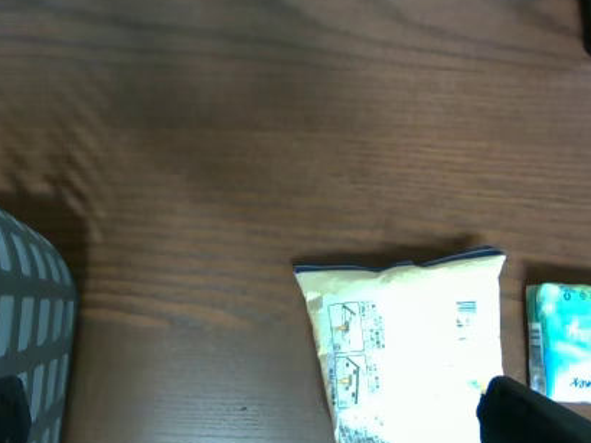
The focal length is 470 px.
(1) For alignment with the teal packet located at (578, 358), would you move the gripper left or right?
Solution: right
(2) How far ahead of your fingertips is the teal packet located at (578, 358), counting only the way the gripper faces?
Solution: 15.8 cm
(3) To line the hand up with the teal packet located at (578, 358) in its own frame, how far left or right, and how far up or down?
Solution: 20.7 cm right; 12.3 cm down
